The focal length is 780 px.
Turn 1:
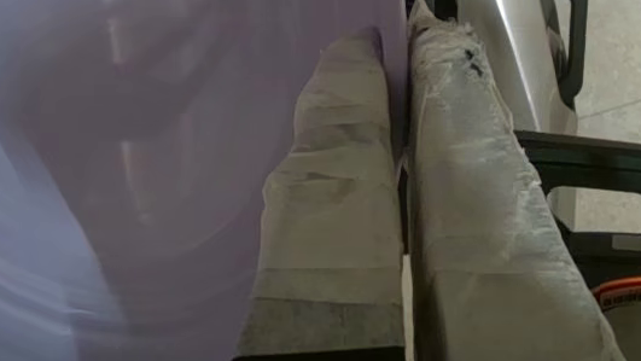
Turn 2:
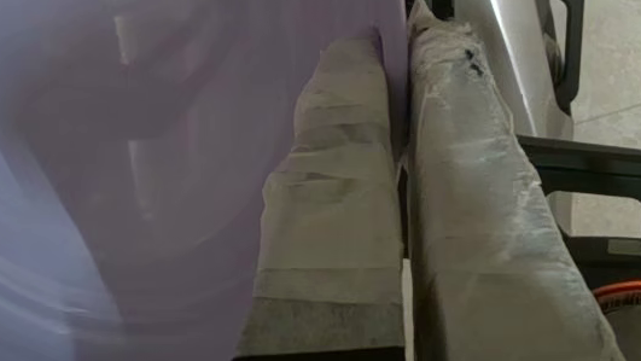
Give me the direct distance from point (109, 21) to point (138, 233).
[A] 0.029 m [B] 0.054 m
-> [B]
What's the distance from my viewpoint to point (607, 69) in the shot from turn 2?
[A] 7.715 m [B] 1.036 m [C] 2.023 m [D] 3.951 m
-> [B]
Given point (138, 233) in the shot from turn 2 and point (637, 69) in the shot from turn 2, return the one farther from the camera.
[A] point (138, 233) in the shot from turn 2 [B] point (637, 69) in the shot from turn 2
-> [B]
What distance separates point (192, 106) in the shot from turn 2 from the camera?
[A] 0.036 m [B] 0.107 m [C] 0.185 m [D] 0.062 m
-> [C]
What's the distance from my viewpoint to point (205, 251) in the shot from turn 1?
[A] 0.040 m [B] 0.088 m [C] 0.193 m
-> [C]
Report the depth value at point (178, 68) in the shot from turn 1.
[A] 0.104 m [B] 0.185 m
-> [B]
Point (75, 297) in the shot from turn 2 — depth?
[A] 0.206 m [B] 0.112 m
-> [A]
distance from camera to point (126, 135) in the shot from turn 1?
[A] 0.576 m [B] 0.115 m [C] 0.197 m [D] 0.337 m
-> [C]
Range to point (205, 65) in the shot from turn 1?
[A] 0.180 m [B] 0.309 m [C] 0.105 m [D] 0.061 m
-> [A]
